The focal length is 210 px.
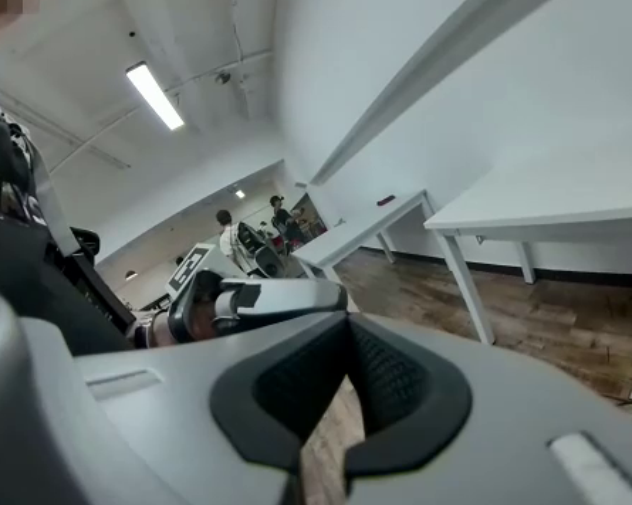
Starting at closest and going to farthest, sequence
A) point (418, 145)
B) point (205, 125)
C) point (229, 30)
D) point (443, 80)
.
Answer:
point (443, 80)
point (418, 145)
point (229, 30)
point (205, 125)

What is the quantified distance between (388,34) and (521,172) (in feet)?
3.16

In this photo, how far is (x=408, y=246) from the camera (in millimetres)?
2104

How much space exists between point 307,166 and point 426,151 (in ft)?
7.37

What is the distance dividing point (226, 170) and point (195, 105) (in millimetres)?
1158

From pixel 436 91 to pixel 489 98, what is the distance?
316 mm

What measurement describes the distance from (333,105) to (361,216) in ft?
3.41

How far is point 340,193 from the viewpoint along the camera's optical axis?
2934 mm

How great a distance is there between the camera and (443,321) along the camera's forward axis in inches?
48.17

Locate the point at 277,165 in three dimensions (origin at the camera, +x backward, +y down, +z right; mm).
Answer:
(-3644, -1546, -727)

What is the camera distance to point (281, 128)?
3.22 meters

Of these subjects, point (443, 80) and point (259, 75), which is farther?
point (259, 75)

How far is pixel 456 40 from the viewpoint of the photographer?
0.54 meters

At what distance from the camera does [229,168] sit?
3.37 metres

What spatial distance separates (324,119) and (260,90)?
163.6 cm

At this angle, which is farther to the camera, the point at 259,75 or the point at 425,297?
the point at 259,75

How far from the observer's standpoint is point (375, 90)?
1056mm

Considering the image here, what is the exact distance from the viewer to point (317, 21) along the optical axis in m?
1.04

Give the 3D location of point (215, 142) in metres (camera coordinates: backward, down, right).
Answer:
(-3.250, -1.801, -1.796)

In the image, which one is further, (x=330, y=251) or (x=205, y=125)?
(x=205, y=125)

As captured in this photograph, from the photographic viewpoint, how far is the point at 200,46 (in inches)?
59.10

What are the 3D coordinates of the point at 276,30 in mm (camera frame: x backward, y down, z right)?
(-1553, -2326, -541)

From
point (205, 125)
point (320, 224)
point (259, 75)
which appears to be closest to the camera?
point (259, 75)
